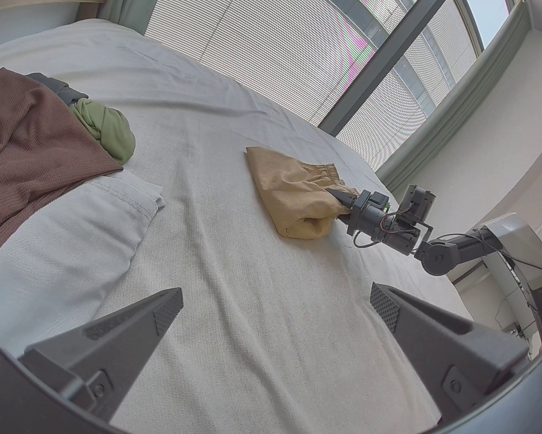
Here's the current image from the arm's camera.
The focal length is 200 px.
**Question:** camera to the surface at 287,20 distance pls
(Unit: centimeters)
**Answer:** I'd say 80.1 cm.

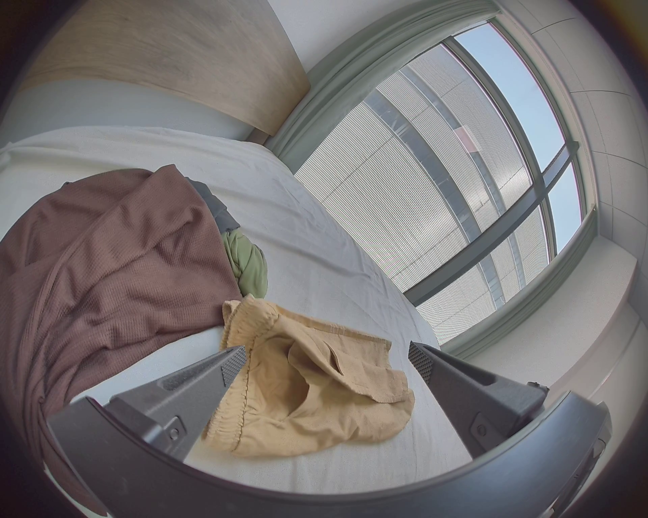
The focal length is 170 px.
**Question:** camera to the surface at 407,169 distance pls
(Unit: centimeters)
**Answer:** I'd say 102.1 cm.

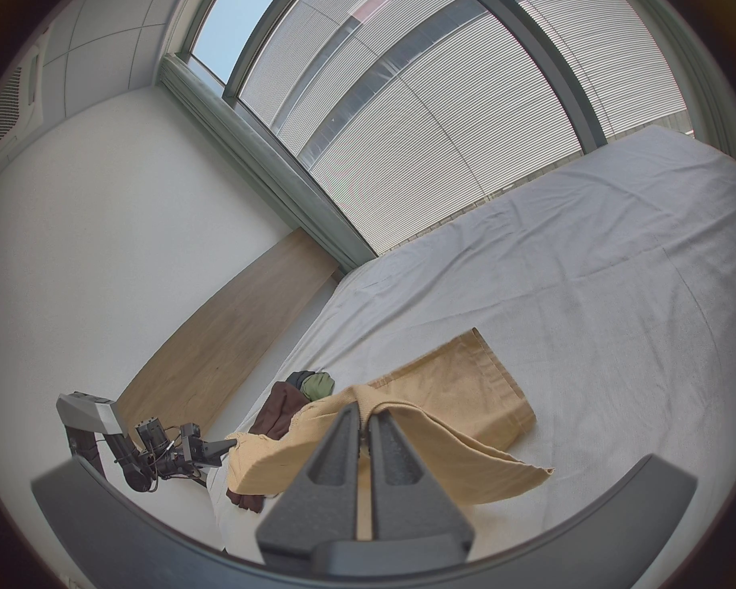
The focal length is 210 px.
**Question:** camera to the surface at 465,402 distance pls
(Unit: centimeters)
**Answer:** I'd say 28.2 cm.

